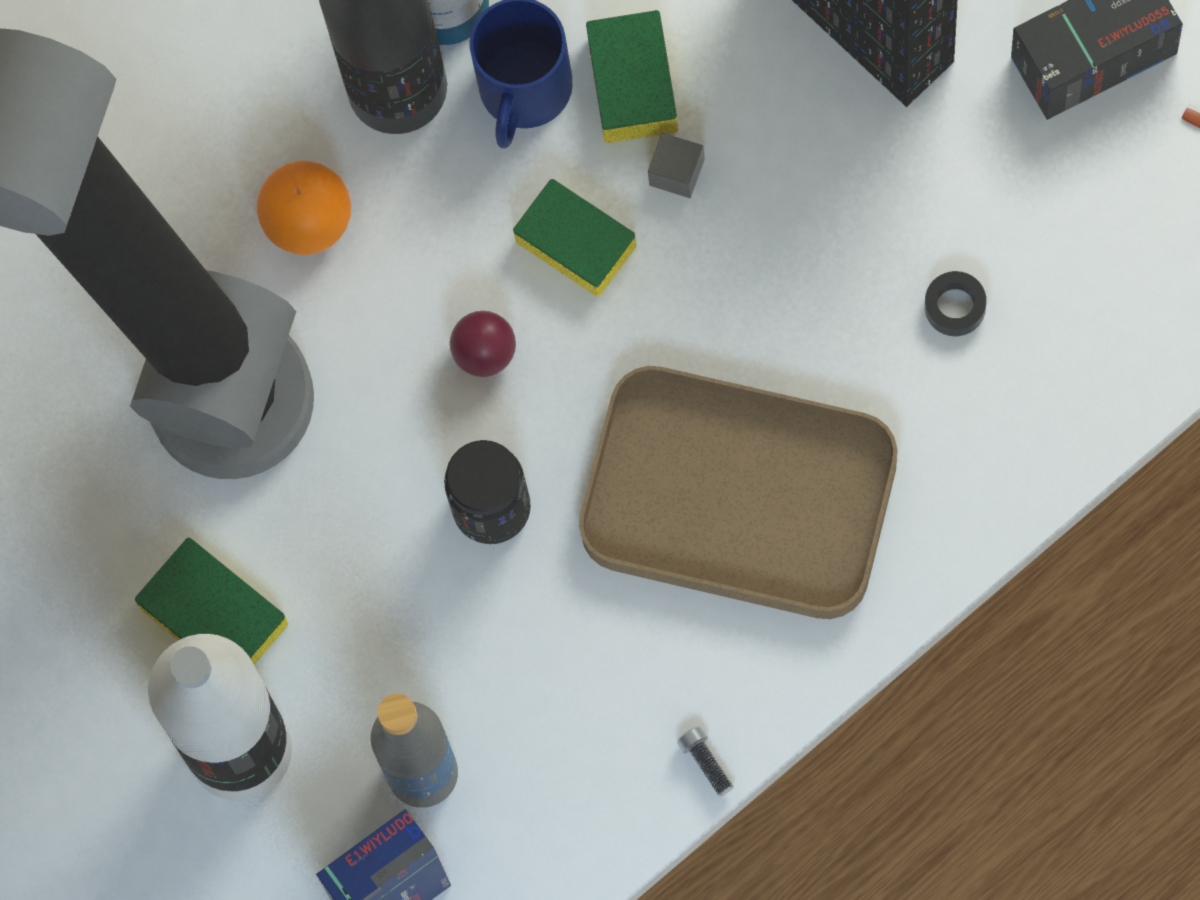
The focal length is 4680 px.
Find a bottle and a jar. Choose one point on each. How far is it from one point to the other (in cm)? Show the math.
Bottle: at (413, 752), depth ≈ 375.8 cm
Jar: at (487, 492), depth ≈ 387.9 cm
Offset across the image ≈ 21.5 cm
Depth offset = 387.9 - 375.8 = 12.1 cm
Straight-line distance = √(offset across the image² + depth offset²) = √(21.5² + 12.1²) = 24.7 cm
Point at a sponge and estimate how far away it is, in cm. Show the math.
Position in the image: (209, 602)
Edges: (160, 569), (263, 653)
Apparent size = √((263 - 160)² + (653 - 569)²) = 133 px
Physical size ≈ 11.4 cm
Depth = focal length · physical size / apparent size = 4680 · 11.4 / 133 = 401.1 cm
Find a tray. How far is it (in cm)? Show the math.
Position in the image: (738, 492)
Edges: (595, 458), (882, 525)
Apparent size = √((882 - 595)² + (525 - 458)²) = 295 px
Physical size ≈ 25.1 cm
Depth = focal length · physical size / apparent size = 4680 · 25.1 / 295 = 398.2 cm
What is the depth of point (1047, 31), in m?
3.996
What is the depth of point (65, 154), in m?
3.397
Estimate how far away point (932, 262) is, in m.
4.022
